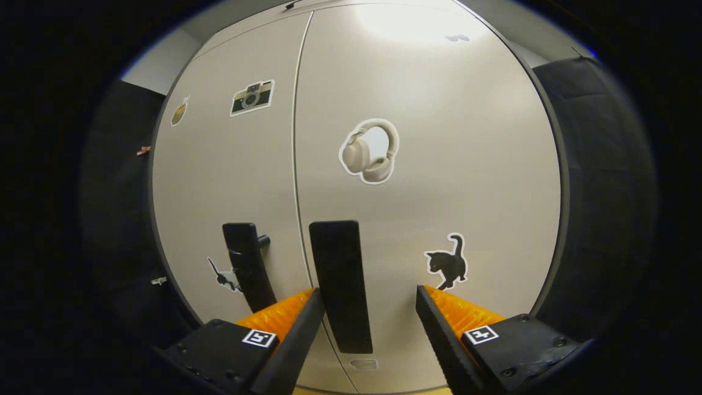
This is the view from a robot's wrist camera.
Q1. Where along the depth axis is the black cat at column 448, row 264, counting from the camera? (in mm) Just the number.
A1. 139

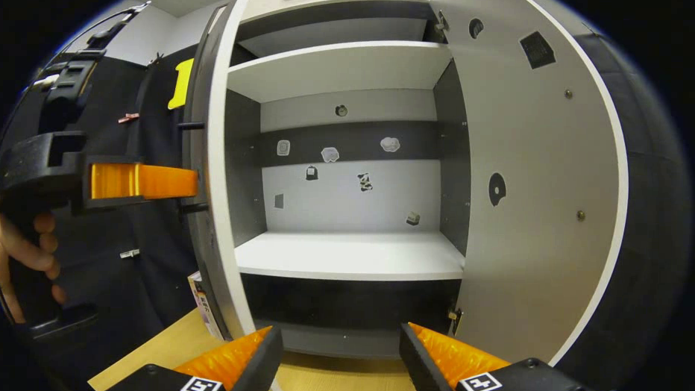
Q2. Where along the depth axis is the spot at column 461, row 182, counting from the camera? (in mm) Just the number.
A2. 420

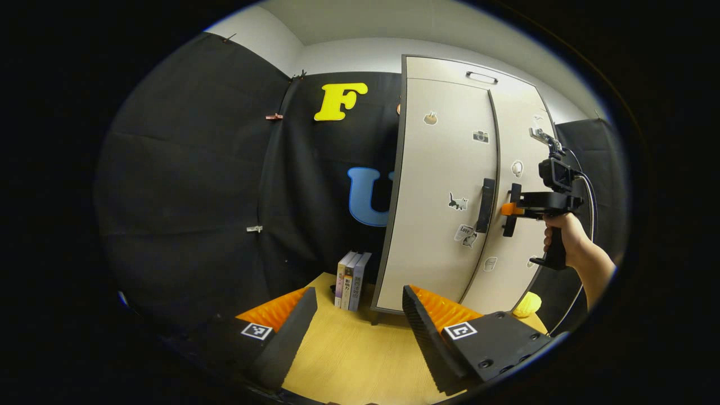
Q3. Where along the depth axis is the spot at column 477, row 179, counting from the camera? (in mm) Just the number.
A3. 372

